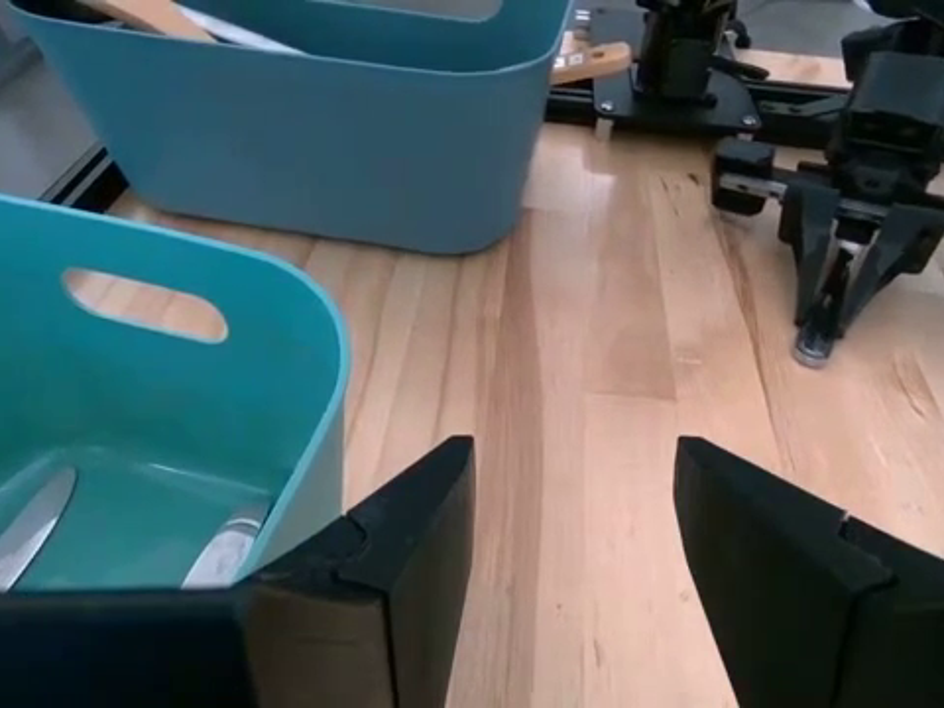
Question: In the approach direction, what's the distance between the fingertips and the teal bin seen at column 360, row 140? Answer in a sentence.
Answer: For the fingertips to be even with the teal bin seen at column 360, row 140, the arm must advance 23.2 cm.

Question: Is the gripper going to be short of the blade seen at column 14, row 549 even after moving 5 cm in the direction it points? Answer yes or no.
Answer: Yes

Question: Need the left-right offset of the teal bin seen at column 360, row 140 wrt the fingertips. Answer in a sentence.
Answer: The left/right gap between the gripper fingers and the teal bin seen at column 360, row 140 measures 8.9 cm left.

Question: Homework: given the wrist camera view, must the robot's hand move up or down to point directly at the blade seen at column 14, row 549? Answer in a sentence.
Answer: The gripper, to aim squarely at the blade seen at column 14, row 549, must move in the image down.

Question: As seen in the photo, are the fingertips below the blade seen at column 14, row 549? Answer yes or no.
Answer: No.

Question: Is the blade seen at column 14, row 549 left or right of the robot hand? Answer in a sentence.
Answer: The side of the gripper that the blade seen at column 14, row 549 is on is the left.

